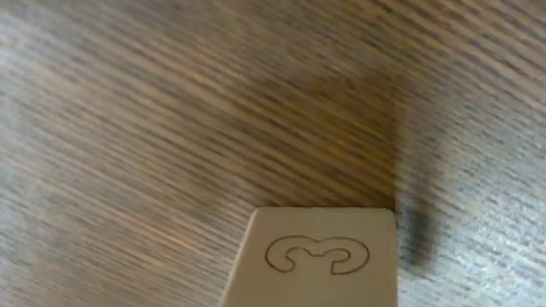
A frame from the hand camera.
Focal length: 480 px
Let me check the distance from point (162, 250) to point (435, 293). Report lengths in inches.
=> 2.5 in.
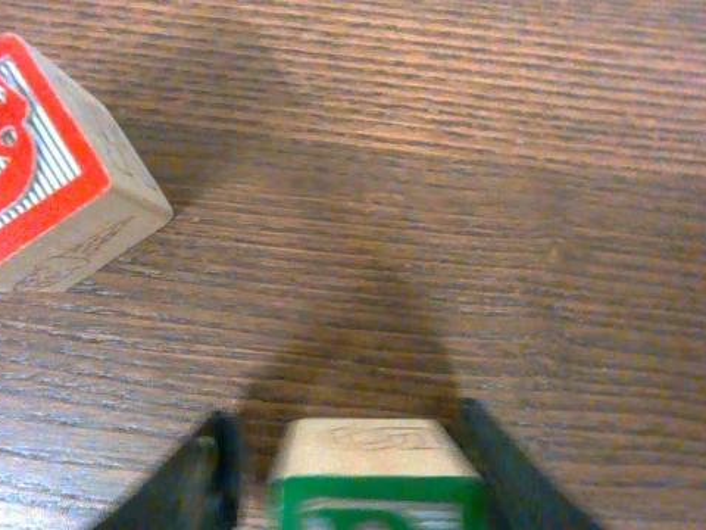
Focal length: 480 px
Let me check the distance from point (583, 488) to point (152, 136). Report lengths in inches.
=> 4.8 in.
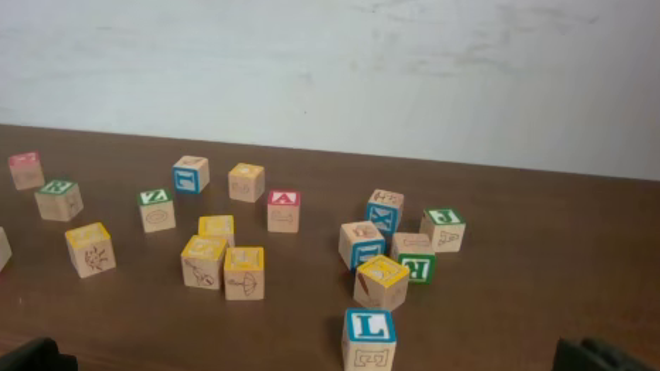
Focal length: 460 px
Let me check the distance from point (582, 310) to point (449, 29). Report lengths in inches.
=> 13.2 in.
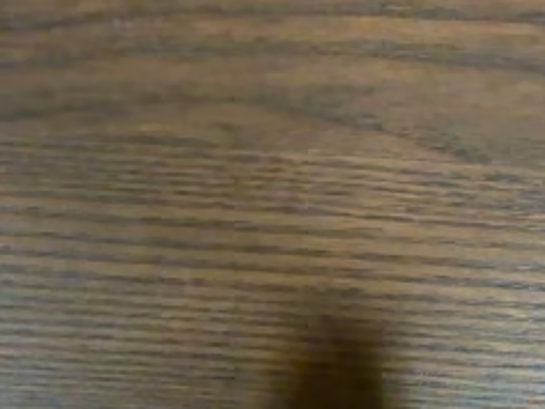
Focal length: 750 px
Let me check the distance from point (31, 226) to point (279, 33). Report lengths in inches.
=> 1.8 in.
